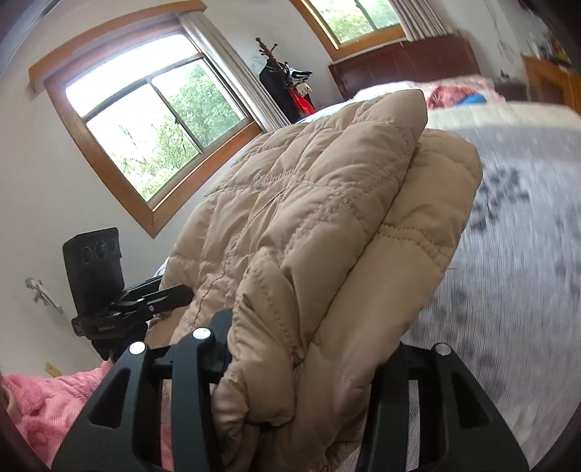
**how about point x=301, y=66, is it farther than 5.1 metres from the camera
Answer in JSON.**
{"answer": false}

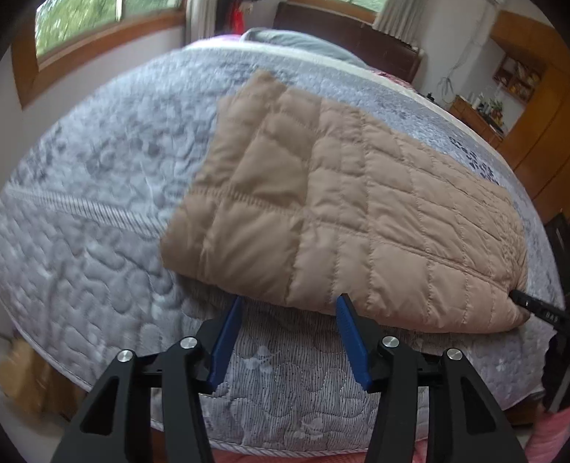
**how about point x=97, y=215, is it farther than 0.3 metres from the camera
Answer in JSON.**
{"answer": false}

